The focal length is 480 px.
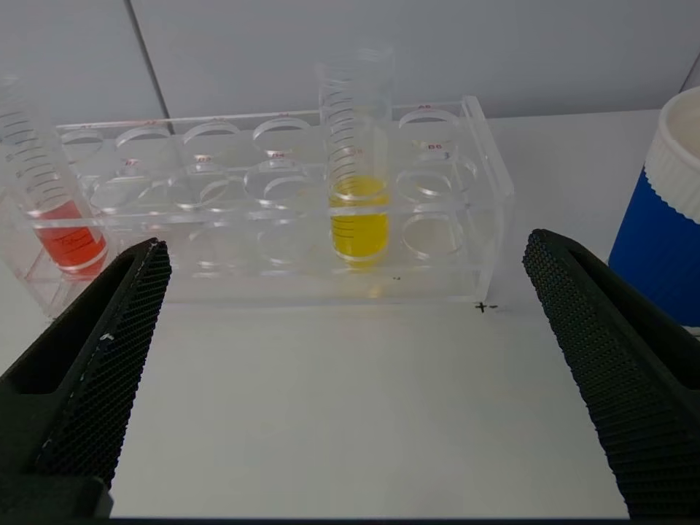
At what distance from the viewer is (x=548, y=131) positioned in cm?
35.5

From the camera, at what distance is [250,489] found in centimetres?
18.7

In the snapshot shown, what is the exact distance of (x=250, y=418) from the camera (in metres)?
0.208

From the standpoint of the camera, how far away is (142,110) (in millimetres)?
362

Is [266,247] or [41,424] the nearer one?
[41,424]

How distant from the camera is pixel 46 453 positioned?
0.208ft

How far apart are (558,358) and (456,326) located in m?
0.047

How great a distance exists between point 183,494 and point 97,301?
0.127 meters

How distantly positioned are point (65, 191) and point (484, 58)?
0.955ft

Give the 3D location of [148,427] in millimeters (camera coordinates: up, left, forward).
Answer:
(-74, 91, 205)

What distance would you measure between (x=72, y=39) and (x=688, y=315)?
403 millimetres

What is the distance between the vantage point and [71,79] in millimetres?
340

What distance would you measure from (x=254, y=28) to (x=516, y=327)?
258 mm

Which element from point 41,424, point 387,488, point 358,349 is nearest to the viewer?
point 41,424

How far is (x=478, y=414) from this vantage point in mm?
209

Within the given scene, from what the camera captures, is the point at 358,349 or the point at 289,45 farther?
the point at 289,45

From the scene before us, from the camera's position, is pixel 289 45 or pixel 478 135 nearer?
pixel 478 135

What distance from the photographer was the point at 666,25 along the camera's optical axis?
345 millimetres

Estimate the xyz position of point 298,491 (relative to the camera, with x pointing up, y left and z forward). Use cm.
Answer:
(-9.2, 2.1, 18.7)

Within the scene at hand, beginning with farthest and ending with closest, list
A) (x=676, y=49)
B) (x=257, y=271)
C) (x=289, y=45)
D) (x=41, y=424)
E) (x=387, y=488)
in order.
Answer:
(x=676, y=49) → (x=289, y=45) → (x=257, y=271) → (x=387, y=488) → (x=41, y=424)

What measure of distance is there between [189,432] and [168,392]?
0.024 meters

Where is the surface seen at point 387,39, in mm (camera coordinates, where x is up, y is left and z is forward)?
(156, -25, 337)

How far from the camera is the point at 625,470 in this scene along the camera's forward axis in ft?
0.287
